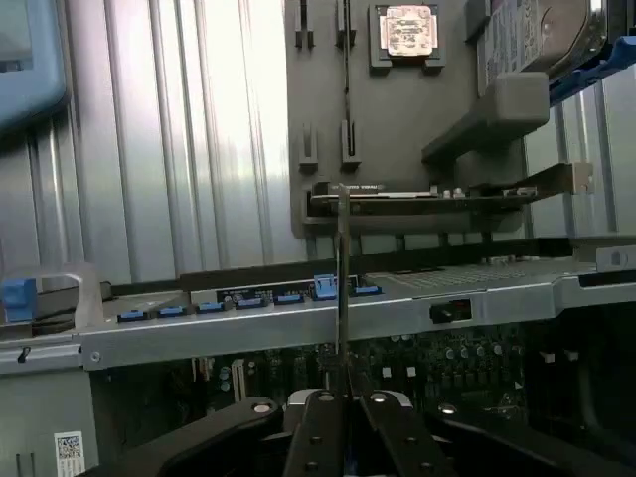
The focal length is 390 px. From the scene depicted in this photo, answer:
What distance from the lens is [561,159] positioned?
35.9 cm

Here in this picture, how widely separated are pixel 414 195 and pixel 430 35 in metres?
0.160

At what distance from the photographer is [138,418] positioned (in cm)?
23.1

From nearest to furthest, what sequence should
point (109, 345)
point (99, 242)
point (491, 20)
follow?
point (109, 345) < point (491, 20) < point (99, 242)

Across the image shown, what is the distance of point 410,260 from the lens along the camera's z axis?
34.4 centimetres

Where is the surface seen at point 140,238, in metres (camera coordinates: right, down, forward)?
(-0.155, -0.004, 0.342)

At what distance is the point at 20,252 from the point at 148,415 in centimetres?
20.6

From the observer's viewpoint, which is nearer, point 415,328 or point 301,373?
point 415,328

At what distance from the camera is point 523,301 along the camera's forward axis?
0.605 ft

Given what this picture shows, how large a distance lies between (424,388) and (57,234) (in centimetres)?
34.6

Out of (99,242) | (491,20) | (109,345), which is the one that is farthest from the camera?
(99,242)

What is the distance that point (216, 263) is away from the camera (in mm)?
344

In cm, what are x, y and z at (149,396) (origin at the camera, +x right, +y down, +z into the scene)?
(-10.7, 9.8, 24.8)

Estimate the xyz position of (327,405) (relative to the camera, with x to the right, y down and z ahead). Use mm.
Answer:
(3, 42, 102)

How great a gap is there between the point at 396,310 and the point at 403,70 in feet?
0.817

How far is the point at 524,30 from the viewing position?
0.874 ft

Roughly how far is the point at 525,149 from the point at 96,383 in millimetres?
376

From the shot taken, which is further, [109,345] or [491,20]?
[491,20]

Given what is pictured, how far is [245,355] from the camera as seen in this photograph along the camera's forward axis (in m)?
0.328

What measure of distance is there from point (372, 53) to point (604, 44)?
17.6 cm

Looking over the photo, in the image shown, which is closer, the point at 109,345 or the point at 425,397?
the point at 109,345

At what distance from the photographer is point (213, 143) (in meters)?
0.345

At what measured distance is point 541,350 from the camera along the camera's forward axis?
0.332 metres
